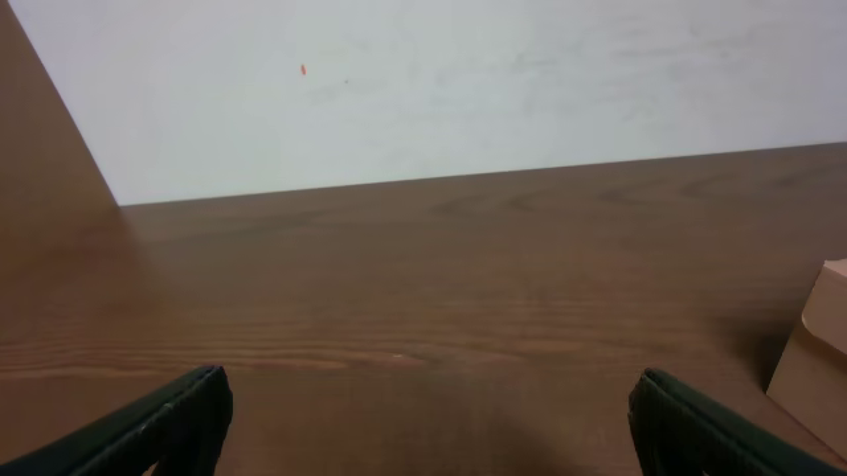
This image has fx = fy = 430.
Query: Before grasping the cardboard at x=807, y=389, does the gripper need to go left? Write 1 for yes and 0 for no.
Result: 0
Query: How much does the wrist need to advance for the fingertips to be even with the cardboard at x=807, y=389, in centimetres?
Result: 10.8 cm.
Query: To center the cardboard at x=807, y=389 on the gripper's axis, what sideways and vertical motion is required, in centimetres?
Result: Right: 21.4 cm and down: 10.9 cm.
